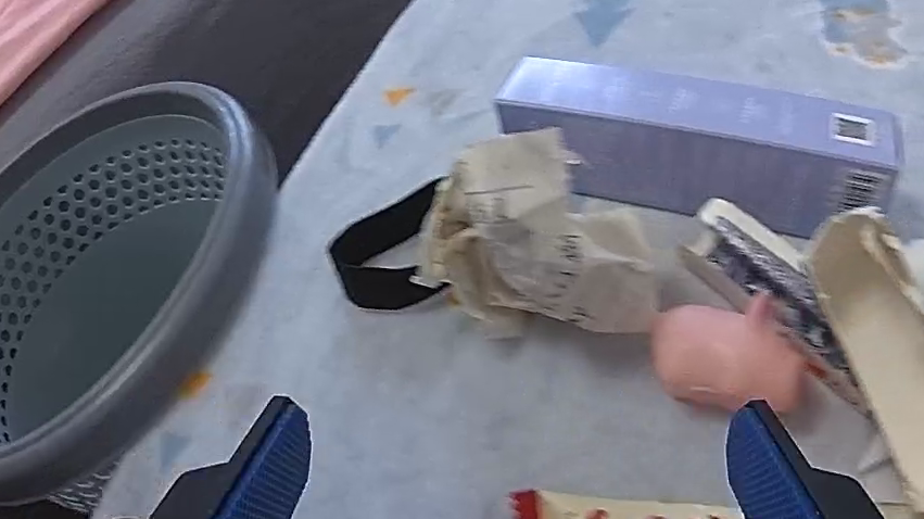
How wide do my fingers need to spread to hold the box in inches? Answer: 2.0 inches, roughly.
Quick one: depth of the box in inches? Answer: It's 9.2 inches away.
